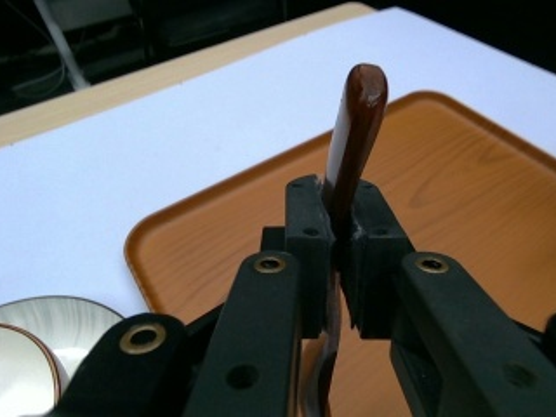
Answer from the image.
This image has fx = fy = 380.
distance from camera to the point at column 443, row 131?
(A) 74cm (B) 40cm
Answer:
(B)
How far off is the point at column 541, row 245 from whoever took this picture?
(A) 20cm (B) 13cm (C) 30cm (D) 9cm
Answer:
(C)
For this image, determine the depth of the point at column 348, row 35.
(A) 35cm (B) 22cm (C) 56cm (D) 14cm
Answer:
(C)
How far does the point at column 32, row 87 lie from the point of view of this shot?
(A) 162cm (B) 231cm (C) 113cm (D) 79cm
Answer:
(A)
